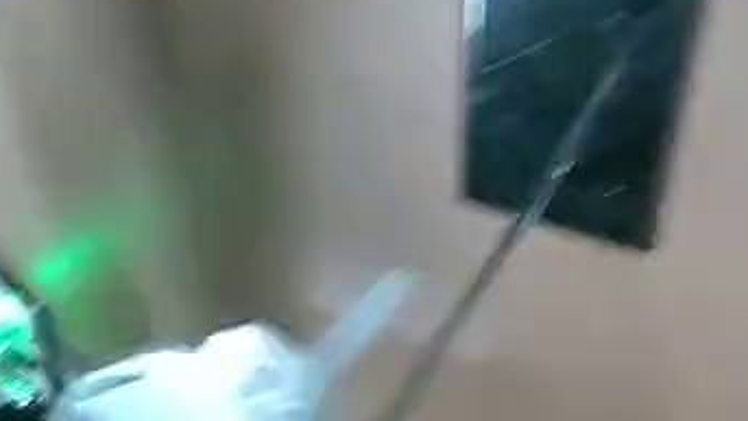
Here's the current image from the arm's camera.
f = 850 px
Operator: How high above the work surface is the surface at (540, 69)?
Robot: 18 mm.
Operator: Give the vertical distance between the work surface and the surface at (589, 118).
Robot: 17 mm.
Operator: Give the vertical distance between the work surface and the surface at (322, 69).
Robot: 0 mm.
